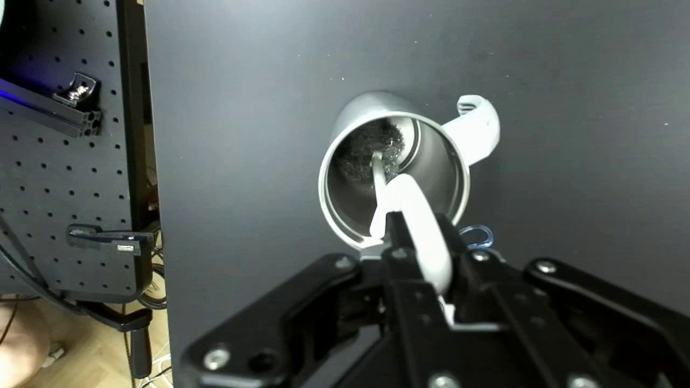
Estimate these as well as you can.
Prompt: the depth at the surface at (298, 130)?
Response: Its depth is about 44.6 cm.

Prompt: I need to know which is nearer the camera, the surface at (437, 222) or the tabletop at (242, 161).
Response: Looks like the surface at (437, 222).

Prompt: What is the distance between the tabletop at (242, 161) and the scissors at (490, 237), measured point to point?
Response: It comes to 30.7 cm.

